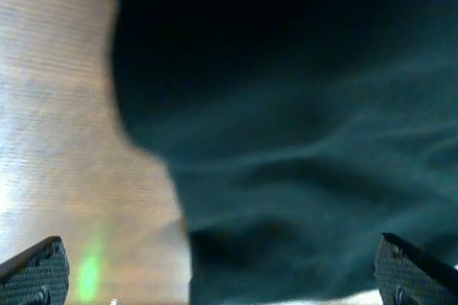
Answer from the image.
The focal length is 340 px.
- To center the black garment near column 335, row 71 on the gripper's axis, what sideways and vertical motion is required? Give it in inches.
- Move the gripper 1.4in to the right and 1.7in up.
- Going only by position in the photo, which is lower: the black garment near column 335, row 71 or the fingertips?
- In the photo, the fingertips appear lower than the black garment near column 335, row 71.
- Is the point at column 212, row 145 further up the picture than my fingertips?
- Yes.
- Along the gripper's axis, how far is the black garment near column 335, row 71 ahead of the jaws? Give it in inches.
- I'd say 1.2in.
